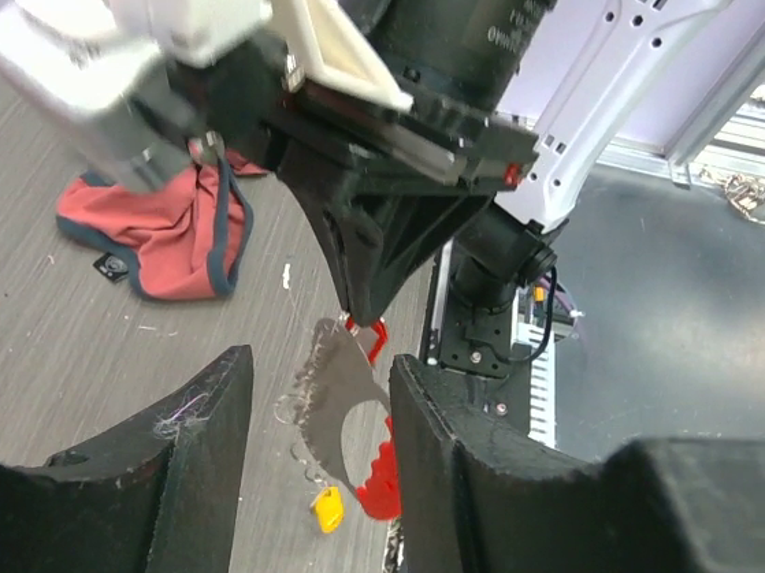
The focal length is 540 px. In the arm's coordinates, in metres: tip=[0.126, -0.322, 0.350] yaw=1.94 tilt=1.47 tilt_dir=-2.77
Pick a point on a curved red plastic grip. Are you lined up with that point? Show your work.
Curved red plastic grip: at (379, 490)
Where the gripper would land if lowered vertically: (298, 551)
Offset right in the picture: about 0.040 m
Offset up in the picture: about 0.003 m
Picture right, in the arm's axes = (cos(yaw), sin(yaw)) = (cos(1.94), sin(1.94)) = (-0.361, 0.933)
Picture up, in the arm's axes = (-sin(yaw), cos(yaw)) = (-0.933, -0.361)
Move = offset right * picture right + offset up * picture up = 0.040 * (-0.361, 0.933) + 0.003 * (-0.933, -0.361) = (-0.017, 0.036) m
Goal = tip + move = (0.126, -0.322) + (-0.017, 0.036) = (0.109, -0.286) m
Distance to move = sqrt((-0.017)^2 + 0.036^2) = 0.040 m
Lined up (within 0.02 m)? 0.040 >= 0.02, so no
